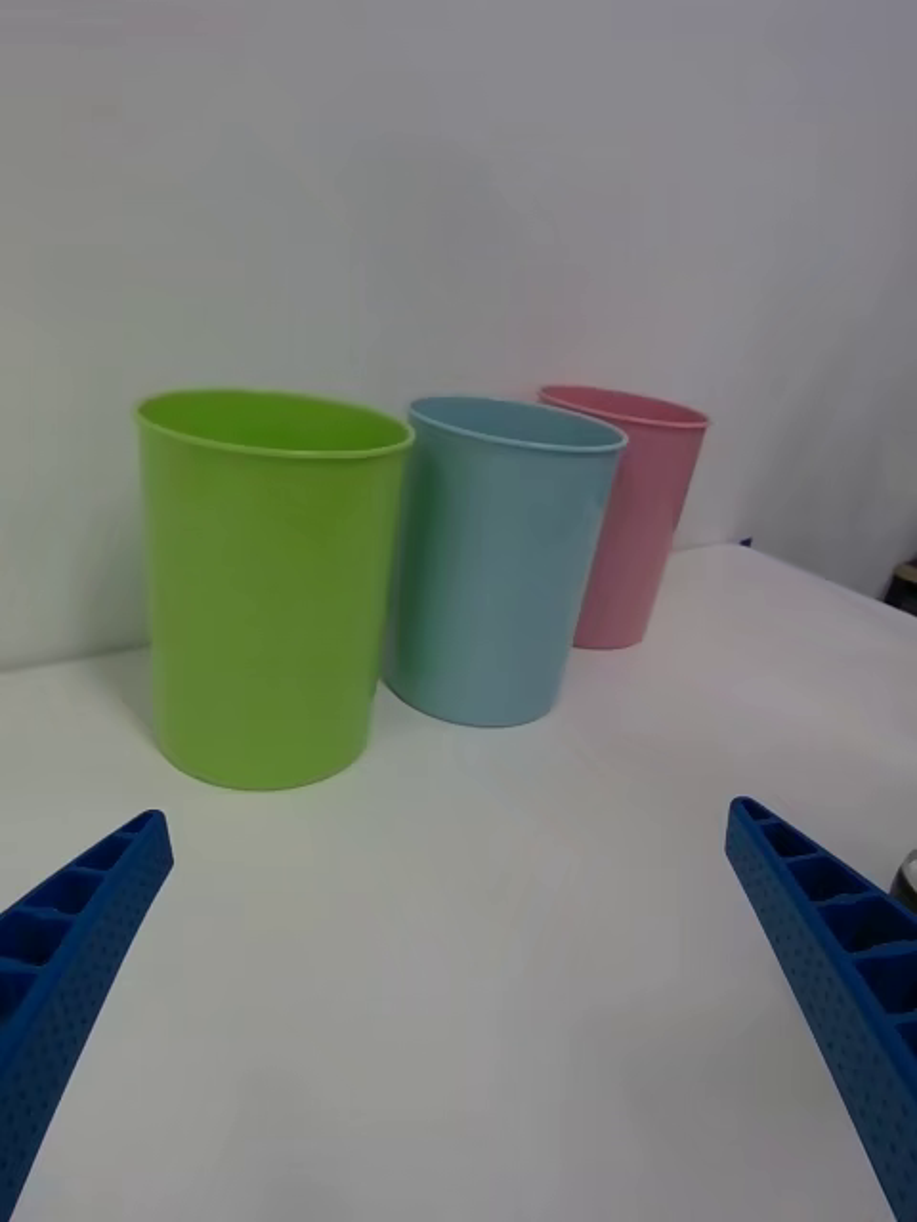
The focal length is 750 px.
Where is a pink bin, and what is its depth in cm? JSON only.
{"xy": [629, 516], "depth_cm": 62.4}
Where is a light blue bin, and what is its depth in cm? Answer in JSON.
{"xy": [501, 562], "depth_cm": 49.7}
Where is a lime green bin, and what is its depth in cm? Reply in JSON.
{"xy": [266, 592], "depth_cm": 40.1}
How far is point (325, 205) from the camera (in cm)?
52.1
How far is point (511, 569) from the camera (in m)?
0.500
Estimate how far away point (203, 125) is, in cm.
45.7
